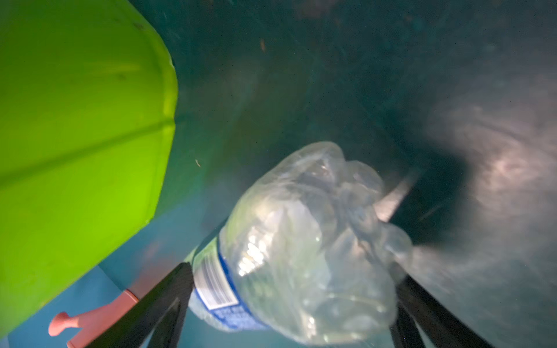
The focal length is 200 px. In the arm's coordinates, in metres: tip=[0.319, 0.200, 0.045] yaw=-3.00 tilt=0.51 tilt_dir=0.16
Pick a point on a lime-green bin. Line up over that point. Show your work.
Lime-green bin: pixel (90, 86)
Spot straight below the gripper: (277, 272)
Gap right in the picture ≈ -0.081 m
Gap up in the picture ≈ 0.076 m
Picture right, in the arm's axes = (cos(yaw), sin(yaw)) = (cos(-3.00), sin(-3.00)) = (-0.990, -0.141)
Picture up, in the arm's axes = (-sin(yaw), cos(yaw)) = (0.141, -0.990)
Move = gap right × picture right + gap up × picture up = -0.081 × (-0.990, -0.141) + 0.076 × (0.141, -0.990) = (0.091, -0.064) m
Target = tip + move = (0.319, 0.200) + (0.091, -0.064) = (0.410, 0.136) m
Length of the move = √(0.091² + (-0.064)²) = 0.111 m
Lined up before moving (within 0.02 m)? 0.111 ≥ 0.02, so no
